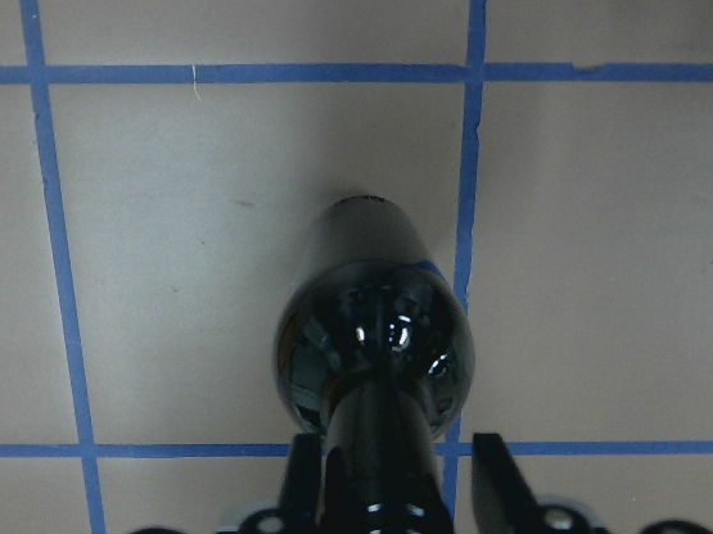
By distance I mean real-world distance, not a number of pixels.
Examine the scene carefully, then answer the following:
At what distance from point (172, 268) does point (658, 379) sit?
313mm

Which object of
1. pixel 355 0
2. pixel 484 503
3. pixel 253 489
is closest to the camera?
pixel 484 503

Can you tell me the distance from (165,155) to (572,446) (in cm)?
31.6

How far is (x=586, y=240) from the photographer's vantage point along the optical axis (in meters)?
0.354

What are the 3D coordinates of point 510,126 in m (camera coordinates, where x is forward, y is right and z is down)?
(0.334, 0.087, -0.079)

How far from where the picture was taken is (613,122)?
0.333 meters

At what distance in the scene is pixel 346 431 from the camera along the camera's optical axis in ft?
0.517

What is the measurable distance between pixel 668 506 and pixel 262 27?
0.406m

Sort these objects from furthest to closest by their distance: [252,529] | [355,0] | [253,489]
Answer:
[253,489] > [355,0] > [252,529]

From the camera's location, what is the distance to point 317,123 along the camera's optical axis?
0.333 m

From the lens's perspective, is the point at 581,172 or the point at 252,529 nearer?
the point at 252,529

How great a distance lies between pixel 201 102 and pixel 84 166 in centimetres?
7.8

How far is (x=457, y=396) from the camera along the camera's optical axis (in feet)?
0.664

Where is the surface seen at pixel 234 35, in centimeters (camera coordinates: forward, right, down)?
(31.8, -6.6, -12.6)

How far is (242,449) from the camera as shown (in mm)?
396

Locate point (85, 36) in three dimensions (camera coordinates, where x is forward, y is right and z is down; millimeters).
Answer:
(318, -147, -125)

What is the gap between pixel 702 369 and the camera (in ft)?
1.245

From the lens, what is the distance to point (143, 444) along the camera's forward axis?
39.5 centimetres

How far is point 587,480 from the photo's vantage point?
0.404 m

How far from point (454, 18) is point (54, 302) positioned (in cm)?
28.8

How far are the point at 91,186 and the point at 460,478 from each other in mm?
298

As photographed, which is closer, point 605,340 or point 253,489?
point 605,340
